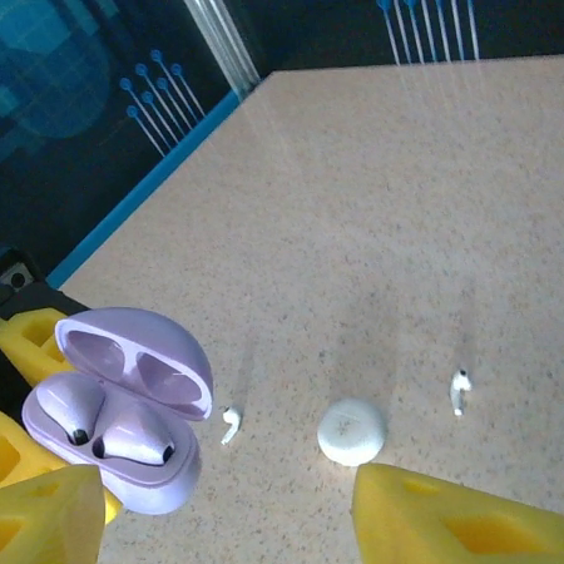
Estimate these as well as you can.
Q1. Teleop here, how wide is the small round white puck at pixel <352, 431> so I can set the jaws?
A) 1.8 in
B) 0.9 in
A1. A

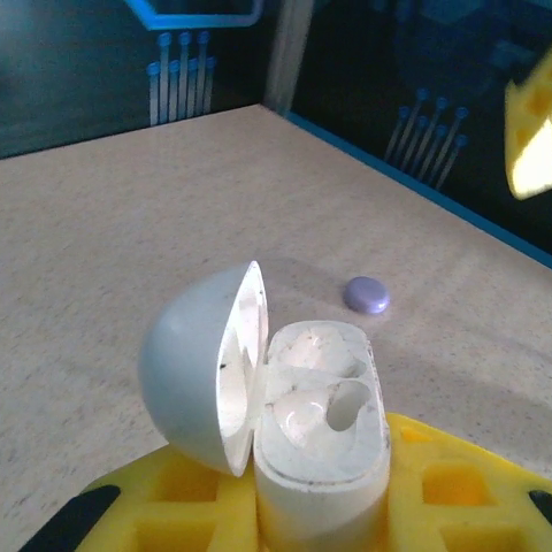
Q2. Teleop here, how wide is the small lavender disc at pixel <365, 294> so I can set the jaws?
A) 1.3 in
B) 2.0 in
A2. B

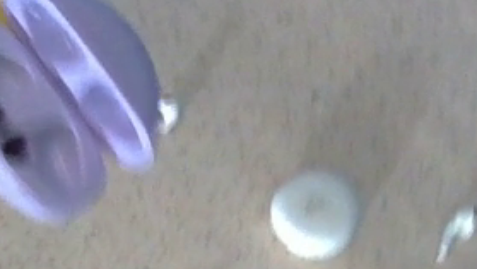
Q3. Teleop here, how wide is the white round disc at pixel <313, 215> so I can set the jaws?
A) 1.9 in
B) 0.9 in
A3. A

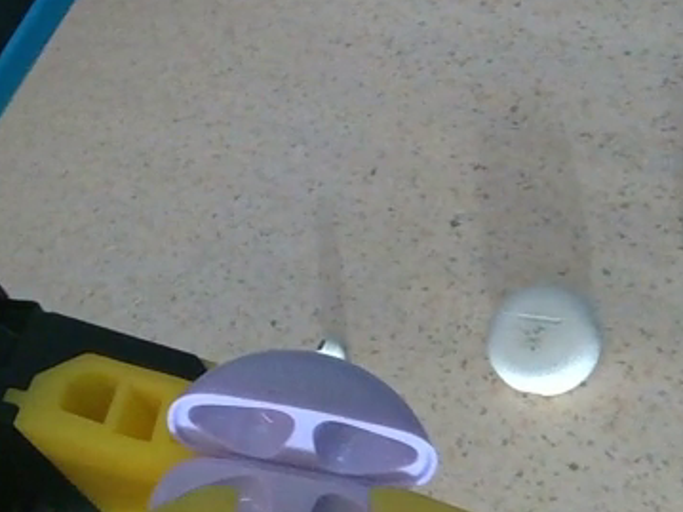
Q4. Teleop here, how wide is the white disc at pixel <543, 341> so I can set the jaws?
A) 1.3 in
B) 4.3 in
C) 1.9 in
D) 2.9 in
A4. C

